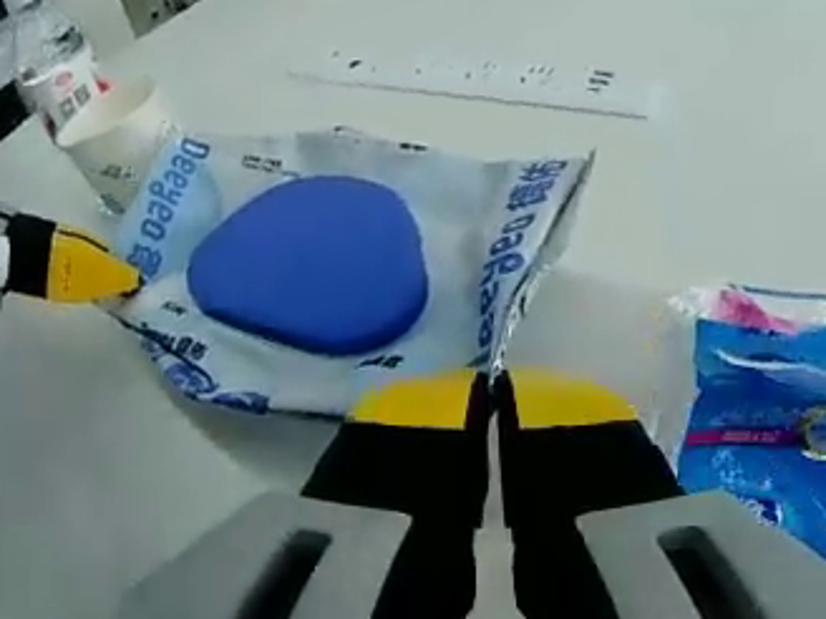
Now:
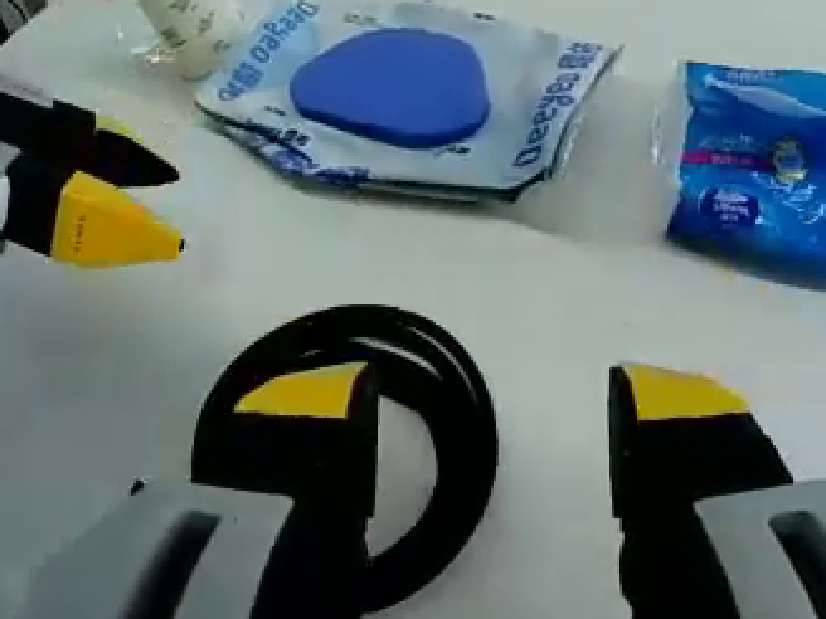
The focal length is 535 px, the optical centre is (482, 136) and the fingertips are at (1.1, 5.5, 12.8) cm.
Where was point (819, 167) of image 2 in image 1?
out of view
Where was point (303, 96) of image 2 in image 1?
[200, 287]
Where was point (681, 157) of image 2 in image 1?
[683, 439]
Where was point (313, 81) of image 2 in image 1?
[209, 263]
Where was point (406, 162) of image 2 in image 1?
[324, 380]
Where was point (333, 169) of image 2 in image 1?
[231, 395]
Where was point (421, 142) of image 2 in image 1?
[343, 348]
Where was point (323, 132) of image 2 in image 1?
[226, 337]
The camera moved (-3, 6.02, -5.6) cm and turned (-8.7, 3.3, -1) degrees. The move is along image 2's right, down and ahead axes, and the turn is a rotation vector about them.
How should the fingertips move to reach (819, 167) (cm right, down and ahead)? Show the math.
In image 1: out of view, so can't triangulate
Depth ≈ 18.4 cm
Right of the camera ≈ 13.5 cm
Down from the camera ≈ 1.2 cm
Offset = (right, down, depth) - fingertips = (13.5, 1.2, 18.4) - (1.1, 5.5, 12.8) = (12.4, -4.3, 5.6) cm
Between the fingers? no
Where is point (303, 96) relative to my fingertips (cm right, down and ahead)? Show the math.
In image 1: (200, 287)
Lens distortion: too large to triangulate
Depth ≈ 27.8 cm
Right of the camera ≈ -9.7 cm
Down from the camera ≈ -2.2 cm
Offset = (right, down, depth) - fingertips = (-9.7, -2.2, 27.8) - (1.1, 5.5, 12.8) = (-10.8, -7.7, 15.0) cm
Between the fingers? no
